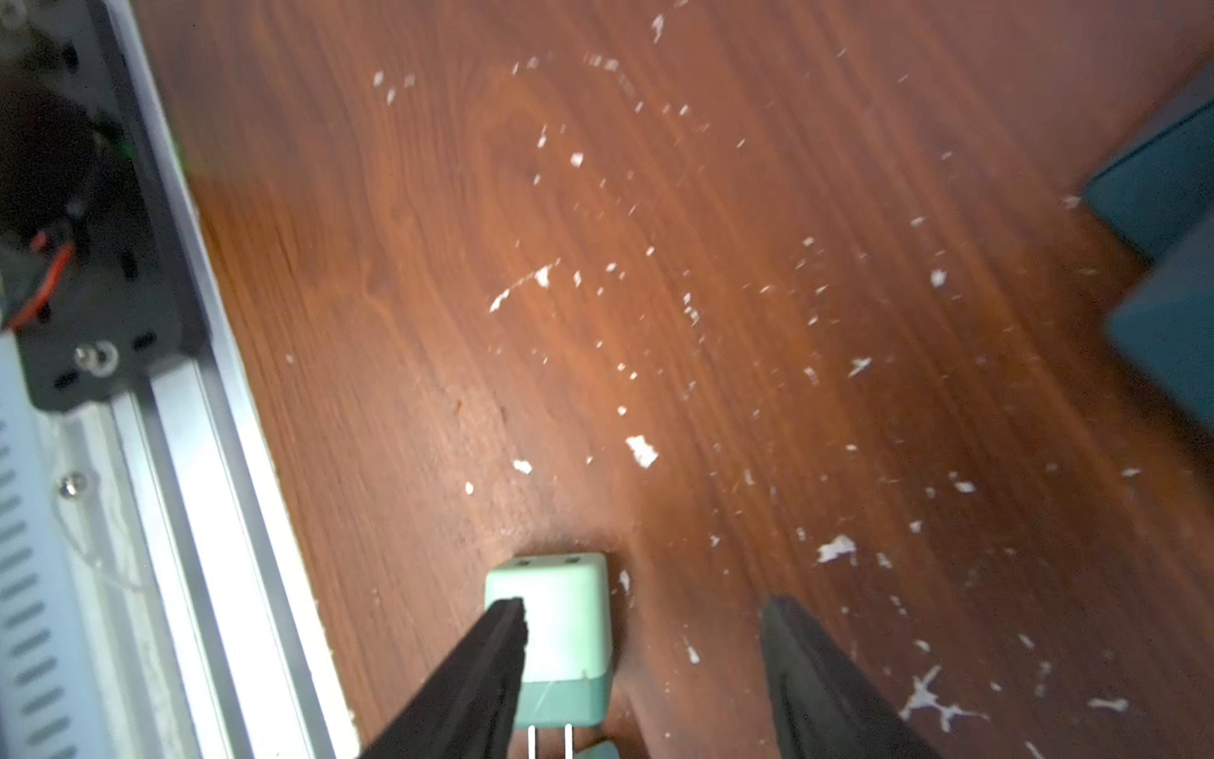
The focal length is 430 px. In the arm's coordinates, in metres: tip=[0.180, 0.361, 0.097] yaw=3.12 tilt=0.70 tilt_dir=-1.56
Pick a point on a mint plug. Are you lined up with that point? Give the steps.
Mint plug: pixel (564, 617)
Where the gripper would land if it went straight down: (638, 567)
Error right in the picture ≈ -0.025 m
Error up in the picture ≈ -0.012 m
Picture right, in the arm's axes = (cos(yaw), sin(yaw)) = (cos(3.12), sin(3.12)) = (-1.000, 0.022)
Picture up, in the arm's axes = (-sin(yaw), cos(yaw)) = (-0.022, -1.000)
Move = error right * picture right + error up * picture up = -0.025 * (-1.000, 0.022) + (-0.012) * (-0.022, -1.000) = (0.025, 0.011) m
Target = tip + move = (0.180, 0.361) + (0.025, 0.011) = (0.205, 0.372) m
Length of the move = sqrt(0.025^2 + 0.011^2) = 0.027 m
Lined up (within 0.02 m)? 0.027 >= 0.02, so no
